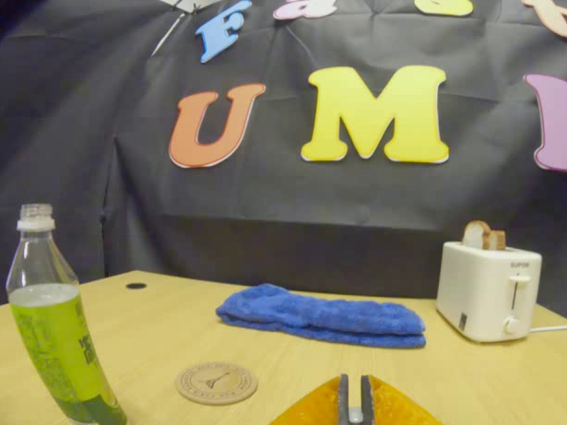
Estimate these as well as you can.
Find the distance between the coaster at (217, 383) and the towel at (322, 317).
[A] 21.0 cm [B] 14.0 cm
[A] 21.0 cm

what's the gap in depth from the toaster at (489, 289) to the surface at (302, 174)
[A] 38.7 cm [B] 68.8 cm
[A] 38.7 cm

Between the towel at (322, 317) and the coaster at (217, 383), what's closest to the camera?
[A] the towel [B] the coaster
[B] the coaster

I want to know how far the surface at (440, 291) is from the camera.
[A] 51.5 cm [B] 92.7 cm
[A] 51.5 cm

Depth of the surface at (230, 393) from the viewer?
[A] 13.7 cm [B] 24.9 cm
[B] 24.9 cm

